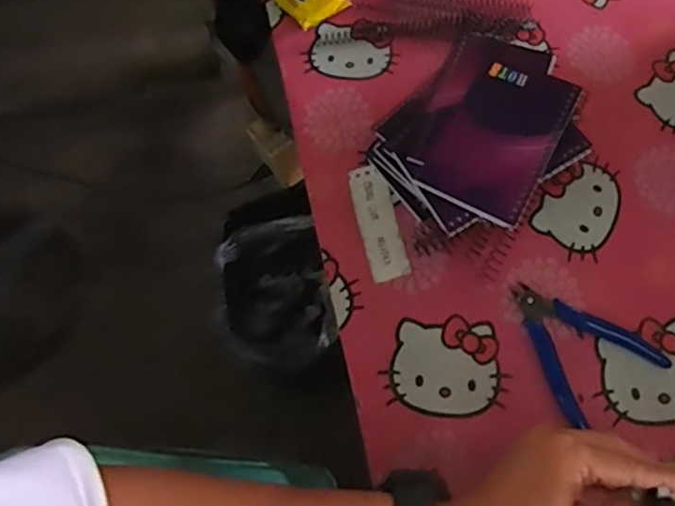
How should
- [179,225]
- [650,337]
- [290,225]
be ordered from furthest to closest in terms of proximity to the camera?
[179,225], [290,225], [650,337]

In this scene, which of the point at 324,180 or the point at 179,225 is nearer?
the point at 324,180

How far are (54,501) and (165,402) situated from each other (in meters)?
0.995

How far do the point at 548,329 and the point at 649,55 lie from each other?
29.1cm

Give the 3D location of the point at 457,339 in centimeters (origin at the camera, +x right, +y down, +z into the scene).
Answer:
(9.3, 6.5, 47.3)

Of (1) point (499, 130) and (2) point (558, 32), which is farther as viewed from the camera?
(2) point (558, 32)

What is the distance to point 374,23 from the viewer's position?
605mm

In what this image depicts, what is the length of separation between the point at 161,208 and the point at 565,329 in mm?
1209

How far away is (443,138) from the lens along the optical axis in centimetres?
45.3

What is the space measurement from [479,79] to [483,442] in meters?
0.269

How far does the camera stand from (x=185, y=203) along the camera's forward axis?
1.521 meters

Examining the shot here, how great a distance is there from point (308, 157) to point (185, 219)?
997 millimetres

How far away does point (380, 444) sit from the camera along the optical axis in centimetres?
45.7

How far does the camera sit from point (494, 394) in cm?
45.2

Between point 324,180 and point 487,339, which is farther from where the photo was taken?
point 324,180

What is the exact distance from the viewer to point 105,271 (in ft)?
4.875

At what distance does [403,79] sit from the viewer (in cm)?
57.8

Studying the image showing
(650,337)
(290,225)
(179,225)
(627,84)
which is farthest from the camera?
(179,225)

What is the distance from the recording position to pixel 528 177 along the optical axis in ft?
1.409

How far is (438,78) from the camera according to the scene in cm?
48.3

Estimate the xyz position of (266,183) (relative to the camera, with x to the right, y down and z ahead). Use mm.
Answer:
(-117, -124, 1126)

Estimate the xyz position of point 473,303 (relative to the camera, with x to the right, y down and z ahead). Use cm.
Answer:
(10.7, 3.9, 47.8)

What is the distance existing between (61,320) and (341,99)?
1101mm
